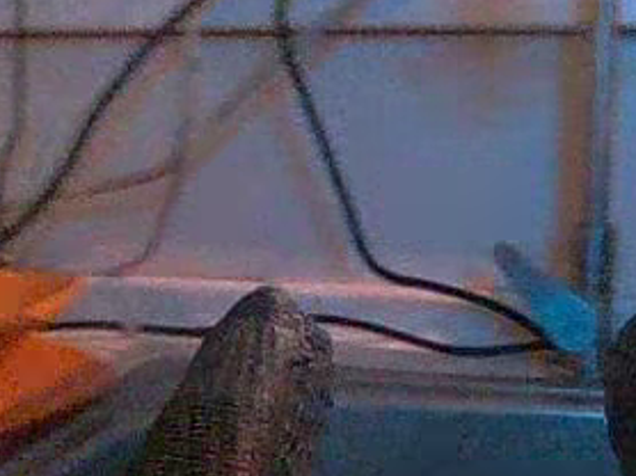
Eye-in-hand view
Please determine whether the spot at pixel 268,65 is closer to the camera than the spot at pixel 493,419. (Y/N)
N

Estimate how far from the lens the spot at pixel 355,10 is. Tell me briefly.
Estimated at 54.2 cm.

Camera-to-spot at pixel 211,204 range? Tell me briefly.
About 58.8 cm.

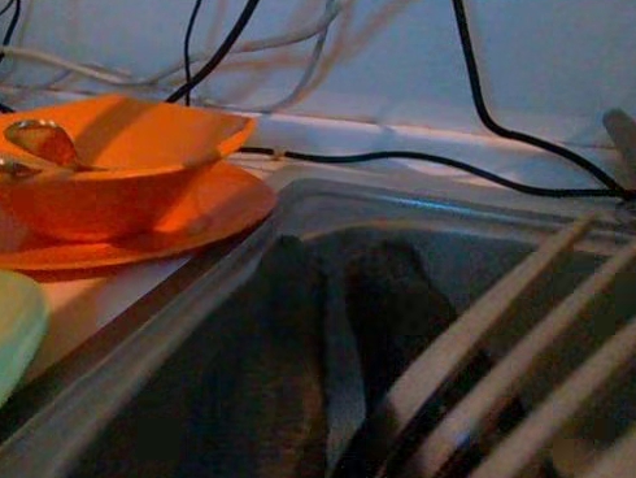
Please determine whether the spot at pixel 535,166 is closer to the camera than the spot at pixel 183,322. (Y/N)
N

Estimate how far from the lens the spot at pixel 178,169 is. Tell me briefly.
Estimated at 26.3 cm.

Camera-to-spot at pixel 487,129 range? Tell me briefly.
About 40.1 cm.

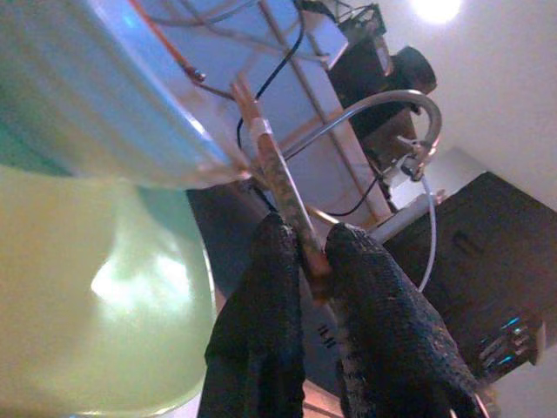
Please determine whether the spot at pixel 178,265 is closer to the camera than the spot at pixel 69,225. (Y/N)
N

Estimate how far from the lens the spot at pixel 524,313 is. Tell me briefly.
Estimated at 60.2 cm.

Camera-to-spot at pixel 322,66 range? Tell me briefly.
About 57.5 cm.

